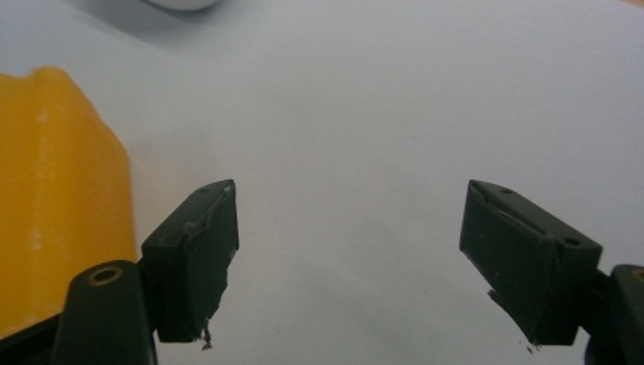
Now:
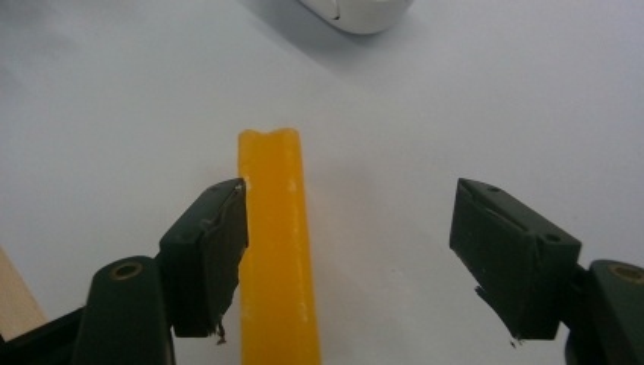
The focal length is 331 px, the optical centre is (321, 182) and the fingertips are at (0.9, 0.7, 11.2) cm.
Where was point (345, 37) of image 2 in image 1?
[173, 17]
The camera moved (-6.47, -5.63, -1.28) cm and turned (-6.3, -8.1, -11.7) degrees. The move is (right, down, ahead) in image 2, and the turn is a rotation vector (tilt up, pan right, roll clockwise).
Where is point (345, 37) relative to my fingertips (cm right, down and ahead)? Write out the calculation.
In image 1: (173, 17)
Lens distortion: small
Corrected for the turn = (173, 17) rotated by (6.3, 8.1, 11.7) degrees = (258, -45)
Disparity in x = 258 - 345 = -87 px
Pixels from centre = 258 - 321 = -63 px
Depth = (focal length · move right - pixels from centre · move ahead) / disparity = (331 · (-6.47) - (-63) · (-1.28)) / (-87) = (-2141.57 - 80.64) / (-87) = -2222.21 / (-87) = 25.5 cm
Right of the camera = (x - centre x) · depth / focal length = (345 - 321) · 25.5 / 331 = 1.8 cm
Down from the camera = (y - centre y) · depth / focal length = (37 - 182) · 25.5 / 331 = -11.2 cm
From the fingertips = (right, down, depth) - fingertips = (1.8, -11.2, 25.5) - (0.9, 0.7, 11.2) = (0.9, -11.9, 14.3) cm
If I closed now, would that point be between the fingertips? no
